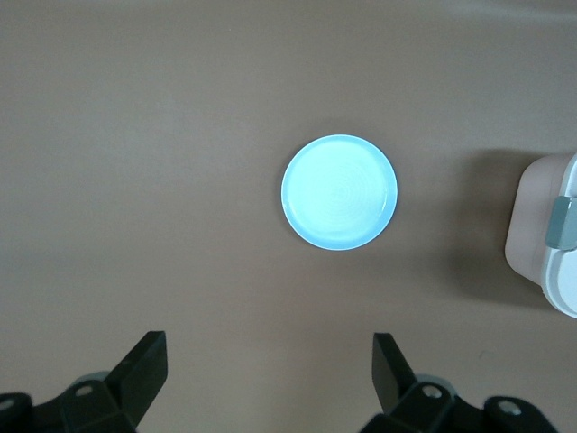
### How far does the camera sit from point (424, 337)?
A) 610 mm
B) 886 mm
A)

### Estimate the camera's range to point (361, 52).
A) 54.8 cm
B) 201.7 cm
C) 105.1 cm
A)

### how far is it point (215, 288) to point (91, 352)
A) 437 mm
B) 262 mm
B)

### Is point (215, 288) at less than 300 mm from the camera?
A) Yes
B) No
B)

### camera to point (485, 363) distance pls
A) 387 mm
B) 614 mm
B)

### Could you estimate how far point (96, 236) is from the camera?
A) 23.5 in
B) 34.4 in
A)

